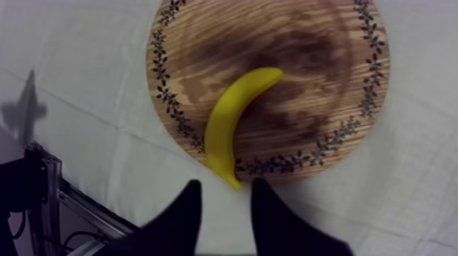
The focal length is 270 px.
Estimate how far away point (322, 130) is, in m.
0.297
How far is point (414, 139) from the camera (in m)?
0.280
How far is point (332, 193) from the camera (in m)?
0.308
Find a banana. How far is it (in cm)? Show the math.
Position in the image: (258, 80)
Edge pixels: (217, 174), (255, 69)
Size in pixels = sqrt((255 - 217)**2 + (174 - 69)**2) = 112 px
True size ~ 12.6 cm
Depth = focal length * true size / size in pixels = 270 * 12.6 / 112 = 30.4 cm
